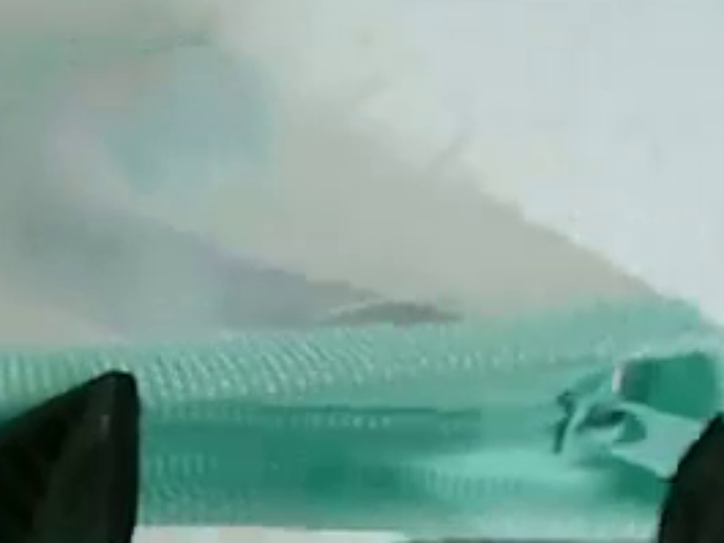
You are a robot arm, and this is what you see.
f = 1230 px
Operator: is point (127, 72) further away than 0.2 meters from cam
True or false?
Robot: True
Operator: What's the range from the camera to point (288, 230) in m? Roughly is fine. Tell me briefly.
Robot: It's 0.32 meters away.
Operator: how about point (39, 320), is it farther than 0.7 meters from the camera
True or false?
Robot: False
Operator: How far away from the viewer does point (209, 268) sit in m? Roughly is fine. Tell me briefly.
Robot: Depth: 0.31 meters.
